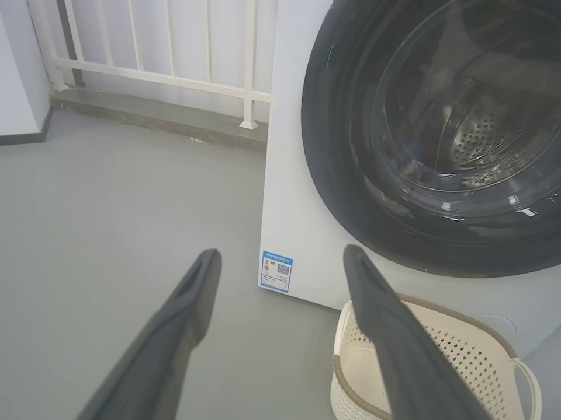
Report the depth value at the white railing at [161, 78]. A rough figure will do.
1.22 metres
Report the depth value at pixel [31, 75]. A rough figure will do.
1.14 metres
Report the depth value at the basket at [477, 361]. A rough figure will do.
0.48 metres
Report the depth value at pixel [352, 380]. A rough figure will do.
0.50 metres
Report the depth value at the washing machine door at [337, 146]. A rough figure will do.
0.41 metres
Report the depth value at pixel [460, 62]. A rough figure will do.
0.34 metres
